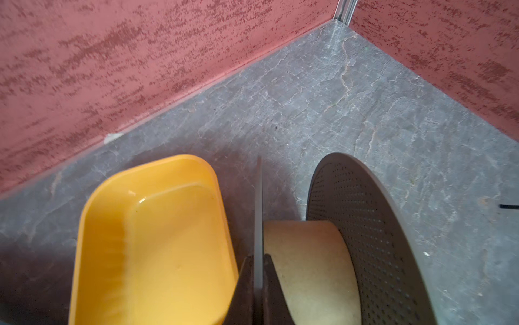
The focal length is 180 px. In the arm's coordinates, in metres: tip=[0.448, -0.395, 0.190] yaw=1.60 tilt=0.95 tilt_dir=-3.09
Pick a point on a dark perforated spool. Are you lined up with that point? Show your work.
Dark perforated spool: pixel (348, 200)
Going straight down, the gripper lands at: (259, 266)
Offset right in the picture ≈ 0.065 m
Offset up in the picture ≈ 0.037 m
Picture right, in the arm's axes = (cos(yaw), sin(yaw)) = (cos(1.60), sin(1.60)) = (-0.029, 1.000)
Picture up, in the arm's axes = (-sin(yaw), cos(yaw)) = (-1.000, -0.029)
Move = offset right × picture right + offset up × picture up = 0.065 × (-0.029, 1.000) + 0.037 × (-1.000, -0.029) = (-0.039, 0.064) m
New position = tip + move = (0.448, -0.395) + (-0.039, 0.064) = (0.409, -0.331) m
Distance to move = √((-0.039)² + 0.064²) = 0.075 m
Lined up (within 0.02 m)? 0.075 ≥ 0.02, so no
